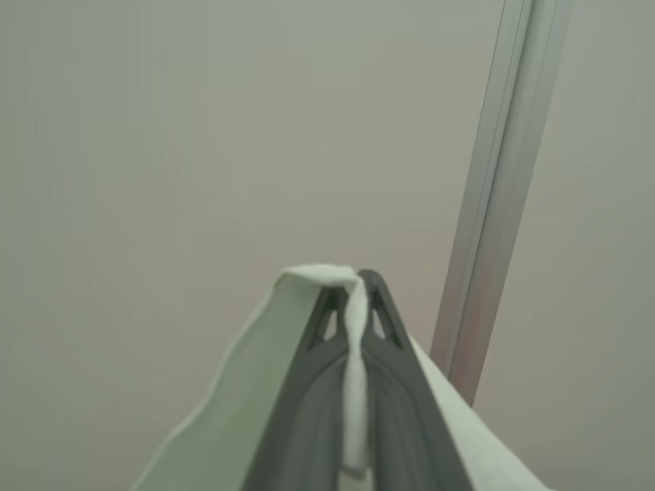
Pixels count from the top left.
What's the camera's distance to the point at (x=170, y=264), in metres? 0.381 metres
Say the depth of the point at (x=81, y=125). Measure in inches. 13.8 inches
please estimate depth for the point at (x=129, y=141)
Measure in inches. 14.0 inches
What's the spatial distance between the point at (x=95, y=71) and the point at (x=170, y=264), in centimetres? 16.1 centimetres
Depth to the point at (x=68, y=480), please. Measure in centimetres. 41.0 centimetres
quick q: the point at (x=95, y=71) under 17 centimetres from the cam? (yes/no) no
